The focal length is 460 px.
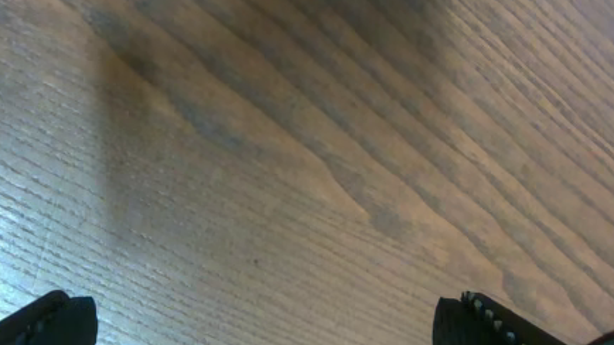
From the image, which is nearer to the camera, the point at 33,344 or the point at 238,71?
the point at 33,344

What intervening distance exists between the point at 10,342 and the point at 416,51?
171 mm

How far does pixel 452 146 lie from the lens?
20.5 cm

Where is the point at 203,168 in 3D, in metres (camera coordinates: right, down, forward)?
(-0.038, -0.001, 0.166)

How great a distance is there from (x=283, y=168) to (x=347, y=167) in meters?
0.027

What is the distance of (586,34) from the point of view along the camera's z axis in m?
0.224

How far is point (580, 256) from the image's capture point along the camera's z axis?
0.245 m

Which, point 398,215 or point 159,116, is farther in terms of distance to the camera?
point 398,215

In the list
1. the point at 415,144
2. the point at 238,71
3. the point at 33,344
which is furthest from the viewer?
the point at 415,144

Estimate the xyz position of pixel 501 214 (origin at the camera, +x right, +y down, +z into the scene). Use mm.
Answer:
(89, 19, 222)

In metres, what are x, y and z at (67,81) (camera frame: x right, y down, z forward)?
(-0.079, -0.030, 0.145)

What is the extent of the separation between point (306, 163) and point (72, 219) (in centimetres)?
8.7

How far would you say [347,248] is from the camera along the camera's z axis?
0.194m

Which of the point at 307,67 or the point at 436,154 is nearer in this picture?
the point at 307,67

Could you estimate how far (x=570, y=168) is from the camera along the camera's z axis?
0.233m

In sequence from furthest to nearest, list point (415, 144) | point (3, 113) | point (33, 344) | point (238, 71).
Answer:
1. point (415, 144)
2. point (238, 71)
3. point (3, 113)
4. point (33, 344)

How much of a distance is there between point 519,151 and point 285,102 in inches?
4.60

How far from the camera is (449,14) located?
195 millimetres

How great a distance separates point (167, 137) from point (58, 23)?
5.1 centimetres

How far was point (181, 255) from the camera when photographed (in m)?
0.168

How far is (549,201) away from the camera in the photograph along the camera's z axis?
0.232 metres

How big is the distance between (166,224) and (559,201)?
7.36 inches

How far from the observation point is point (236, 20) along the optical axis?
6.40 inches
